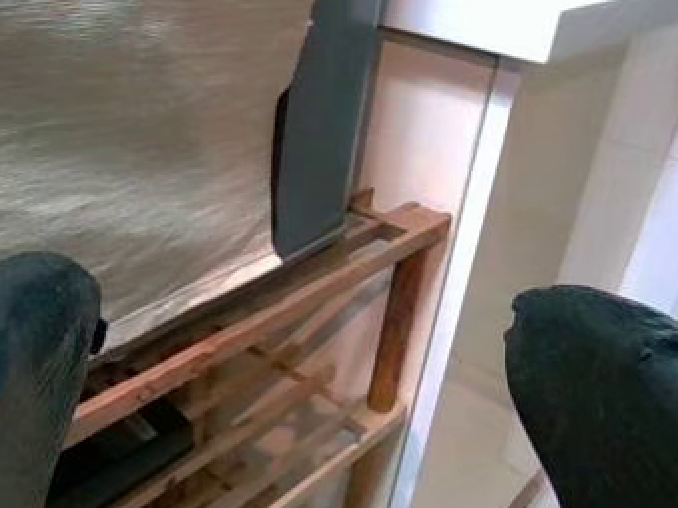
Is it the case that the spot at pixel (102, 204) lies farther from the camera than the spot at pixel (62, 399)? (yes/no)
Answer: yes
How far away does the spot at pixel (250, 228) sit from the point where this was shot, in metres? Answer in a sentence.
Answer: The distance from the camera to the spot at pixel (250, 228) is 0.431 m.
Estimate how far the spot at pixel (62, 399) lies from the spot at pixel (250, 228) in the physical scene. [metres] Answer in a sentence.
Answer: Measured in 3D, the distance from the spot at pixel (250, 228) to the spot at pixel (62, 399) is 0.341 m.
